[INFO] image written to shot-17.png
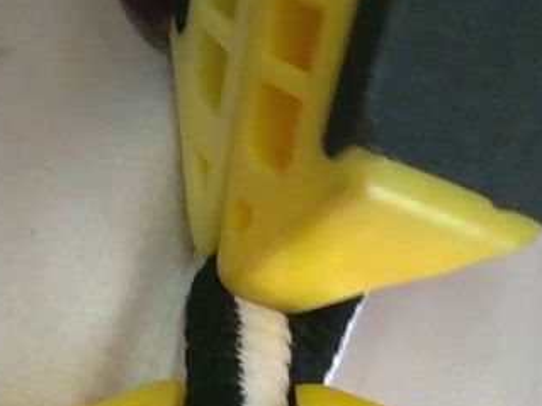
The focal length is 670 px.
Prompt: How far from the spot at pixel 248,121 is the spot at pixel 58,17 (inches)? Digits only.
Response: 1.7

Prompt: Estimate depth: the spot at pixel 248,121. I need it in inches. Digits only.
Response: 3.3

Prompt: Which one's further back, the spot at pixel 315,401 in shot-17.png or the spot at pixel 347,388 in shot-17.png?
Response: spot at pixel 347,388 in shot-17.png

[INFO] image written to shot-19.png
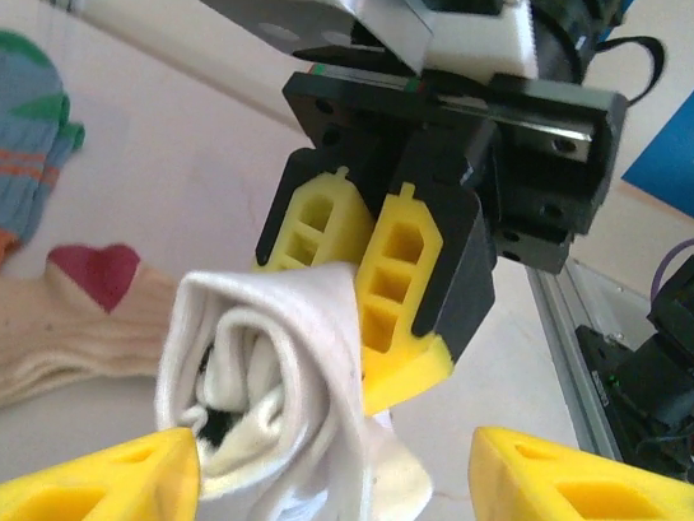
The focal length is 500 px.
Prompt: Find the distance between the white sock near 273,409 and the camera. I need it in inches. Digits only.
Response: 3.7

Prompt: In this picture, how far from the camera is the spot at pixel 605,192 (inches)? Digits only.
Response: 5.6

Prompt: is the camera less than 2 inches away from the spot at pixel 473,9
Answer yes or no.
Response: No.

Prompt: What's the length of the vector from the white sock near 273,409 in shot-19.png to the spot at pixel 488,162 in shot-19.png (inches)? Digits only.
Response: 3.4

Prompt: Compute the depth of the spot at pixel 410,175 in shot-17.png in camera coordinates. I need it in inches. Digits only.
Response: 2.8

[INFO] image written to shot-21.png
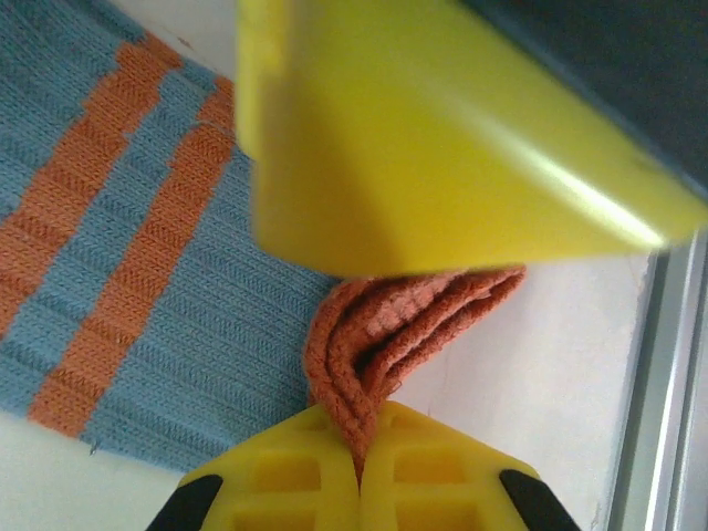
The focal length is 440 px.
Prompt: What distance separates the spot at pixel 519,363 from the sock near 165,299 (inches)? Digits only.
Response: 4.6

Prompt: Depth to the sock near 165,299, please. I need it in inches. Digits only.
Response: 3.9

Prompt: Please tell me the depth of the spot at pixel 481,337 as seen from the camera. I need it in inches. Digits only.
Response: 5.7

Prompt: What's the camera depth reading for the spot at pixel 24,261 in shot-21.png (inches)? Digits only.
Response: 3.4

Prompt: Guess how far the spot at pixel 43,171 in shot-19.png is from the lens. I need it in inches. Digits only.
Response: 13.1

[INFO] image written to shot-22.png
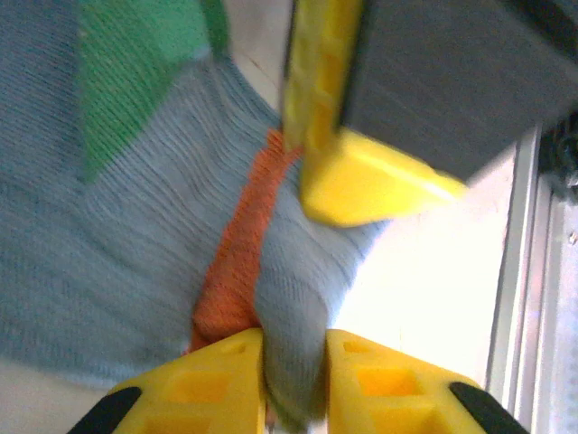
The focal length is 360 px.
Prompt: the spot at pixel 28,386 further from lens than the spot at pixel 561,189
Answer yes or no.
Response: No.

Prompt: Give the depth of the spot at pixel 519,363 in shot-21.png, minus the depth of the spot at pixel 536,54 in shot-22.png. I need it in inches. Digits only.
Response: 3.4

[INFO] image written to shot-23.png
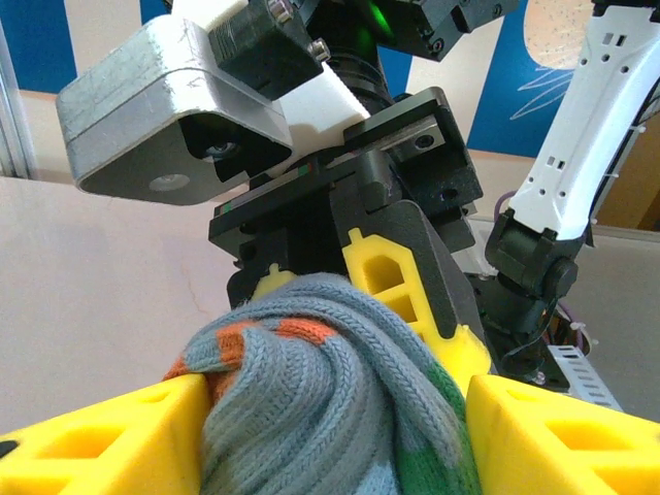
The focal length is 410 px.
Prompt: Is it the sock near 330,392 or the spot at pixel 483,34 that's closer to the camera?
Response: sock near 330,392

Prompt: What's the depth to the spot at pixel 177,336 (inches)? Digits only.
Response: 16.4

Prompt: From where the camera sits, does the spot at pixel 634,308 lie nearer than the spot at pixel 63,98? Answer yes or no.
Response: No.

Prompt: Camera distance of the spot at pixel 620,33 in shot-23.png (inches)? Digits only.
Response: 12.2

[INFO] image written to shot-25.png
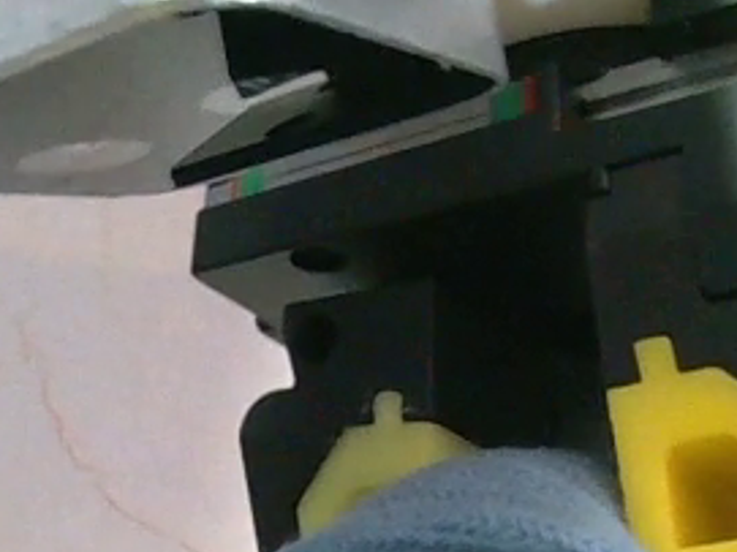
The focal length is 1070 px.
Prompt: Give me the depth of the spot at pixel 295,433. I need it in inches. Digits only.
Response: 4.9

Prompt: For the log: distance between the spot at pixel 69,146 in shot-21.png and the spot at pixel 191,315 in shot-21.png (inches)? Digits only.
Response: 1.8

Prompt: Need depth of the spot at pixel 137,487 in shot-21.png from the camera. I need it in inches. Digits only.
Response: 3.8

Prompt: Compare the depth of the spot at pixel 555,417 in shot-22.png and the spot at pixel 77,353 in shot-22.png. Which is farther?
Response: spot at pixel 555,417 in shot-22.png

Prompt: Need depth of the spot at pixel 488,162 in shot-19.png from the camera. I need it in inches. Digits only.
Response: 5.3

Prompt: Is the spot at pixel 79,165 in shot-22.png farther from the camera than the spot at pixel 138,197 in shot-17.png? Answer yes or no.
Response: No.

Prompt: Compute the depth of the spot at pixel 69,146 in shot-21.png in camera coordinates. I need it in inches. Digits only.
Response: 3.6

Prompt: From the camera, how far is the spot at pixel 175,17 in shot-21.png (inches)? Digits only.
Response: 4.3

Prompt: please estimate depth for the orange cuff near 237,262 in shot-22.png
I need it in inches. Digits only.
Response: 3.7

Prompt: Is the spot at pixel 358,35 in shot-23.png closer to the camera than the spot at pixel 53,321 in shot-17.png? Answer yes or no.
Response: No.

